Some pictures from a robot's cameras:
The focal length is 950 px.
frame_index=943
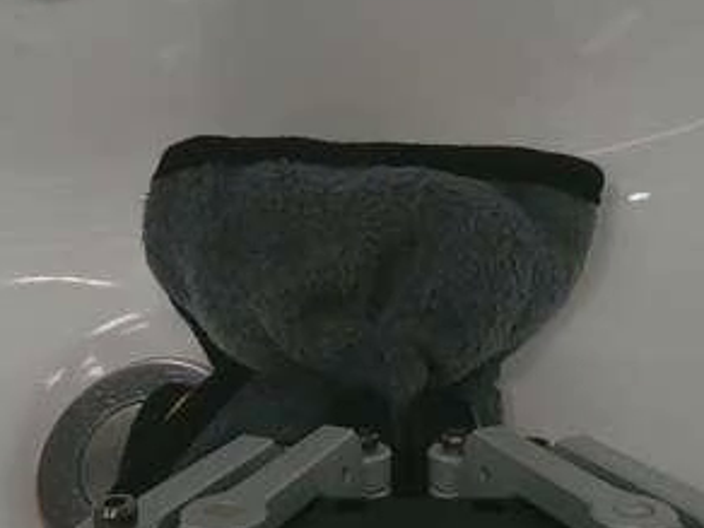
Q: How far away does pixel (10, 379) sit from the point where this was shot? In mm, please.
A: 267 mm
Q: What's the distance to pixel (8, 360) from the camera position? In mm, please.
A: 267 mm
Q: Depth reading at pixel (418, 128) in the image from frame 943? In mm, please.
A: 247 mm
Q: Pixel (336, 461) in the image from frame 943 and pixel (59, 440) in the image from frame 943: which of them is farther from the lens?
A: pixel (59, 440) in the image from frame 943
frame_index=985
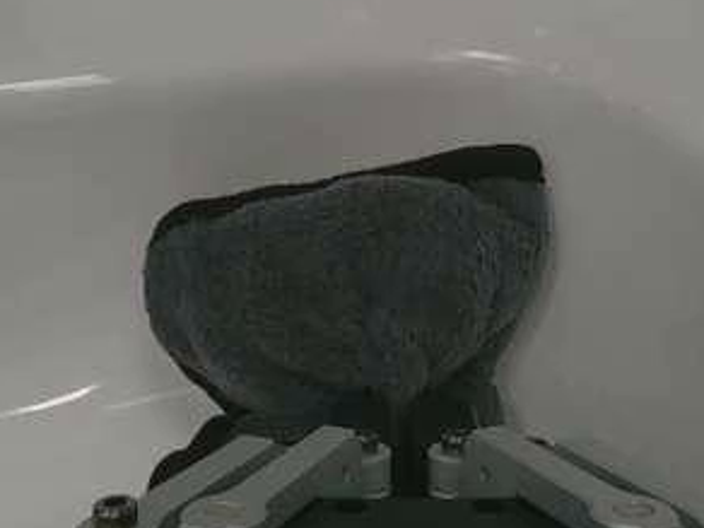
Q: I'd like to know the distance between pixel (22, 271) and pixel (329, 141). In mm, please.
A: 104 mm
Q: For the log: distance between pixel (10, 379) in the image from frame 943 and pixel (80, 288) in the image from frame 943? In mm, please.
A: 32 mm
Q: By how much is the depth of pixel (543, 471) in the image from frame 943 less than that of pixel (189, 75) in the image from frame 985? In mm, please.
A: 111 mm
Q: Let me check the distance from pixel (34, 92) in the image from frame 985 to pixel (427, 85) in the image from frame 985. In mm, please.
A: 105 mm
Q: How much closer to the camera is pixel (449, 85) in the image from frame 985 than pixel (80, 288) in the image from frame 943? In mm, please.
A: 37 mm
